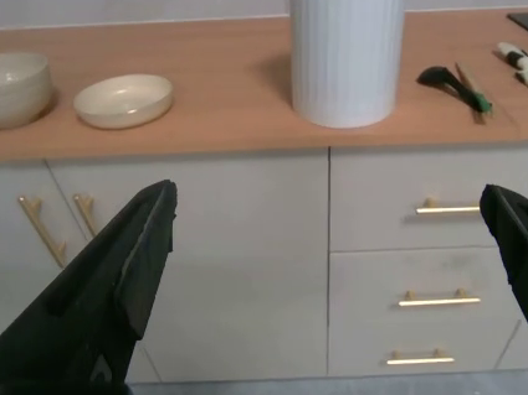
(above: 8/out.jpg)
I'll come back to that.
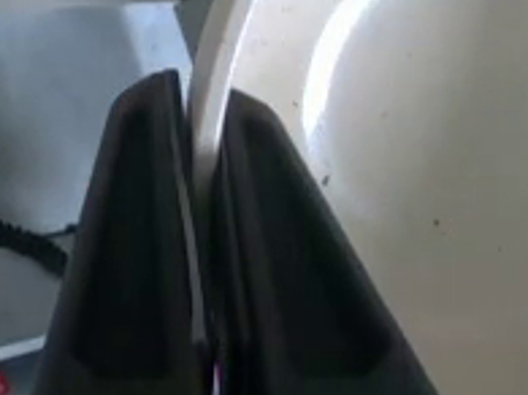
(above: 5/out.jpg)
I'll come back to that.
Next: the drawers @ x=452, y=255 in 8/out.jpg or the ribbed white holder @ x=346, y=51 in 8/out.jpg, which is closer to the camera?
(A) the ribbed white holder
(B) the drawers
A
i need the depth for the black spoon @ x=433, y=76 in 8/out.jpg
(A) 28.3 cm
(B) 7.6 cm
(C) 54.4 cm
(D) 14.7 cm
C
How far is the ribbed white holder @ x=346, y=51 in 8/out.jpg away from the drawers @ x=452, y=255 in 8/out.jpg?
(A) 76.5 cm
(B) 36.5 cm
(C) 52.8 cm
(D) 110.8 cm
B
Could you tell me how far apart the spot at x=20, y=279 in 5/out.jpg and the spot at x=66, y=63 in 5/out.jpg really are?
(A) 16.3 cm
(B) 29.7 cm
B
